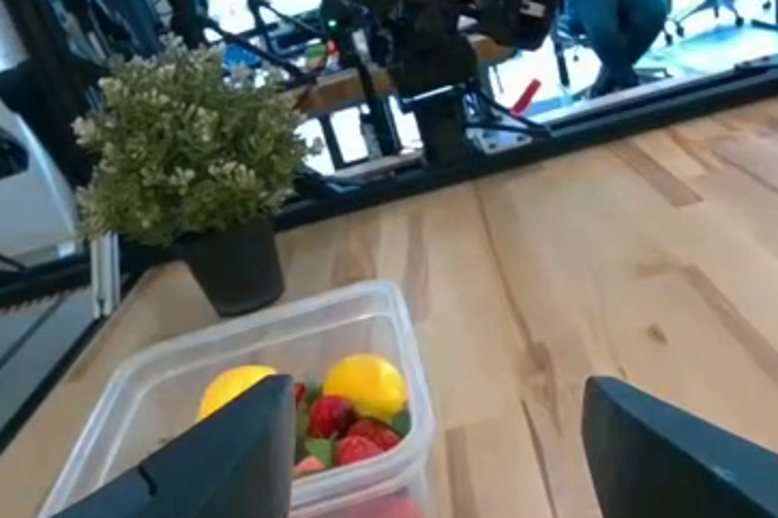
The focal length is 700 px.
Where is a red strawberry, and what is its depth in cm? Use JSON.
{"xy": [331, 414], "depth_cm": 35.5}
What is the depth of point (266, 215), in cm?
55.3
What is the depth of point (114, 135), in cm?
50.3
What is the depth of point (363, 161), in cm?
85.9
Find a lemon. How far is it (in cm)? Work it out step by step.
Location: (363, 377)
Edge pixels: (356, 409), (383, 358)
Apparent span = sqrt((383 - 356)^2 + (409 - 358)^2) = 58 px
True span: about 3.2 cm
Distance = focal length * true span / apparent span = 700 * 3.2 / 58 = 38.6 cm
